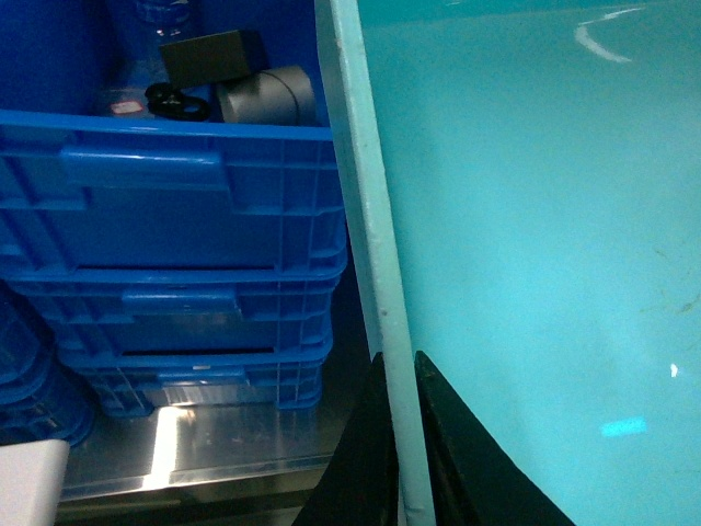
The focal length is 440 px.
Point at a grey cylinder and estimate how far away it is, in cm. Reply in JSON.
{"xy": [269, 96], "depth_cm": 49.7}
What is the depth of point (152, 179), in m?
0.302
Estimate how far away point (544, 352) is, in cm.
16.3
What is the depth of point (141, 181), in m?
0.302
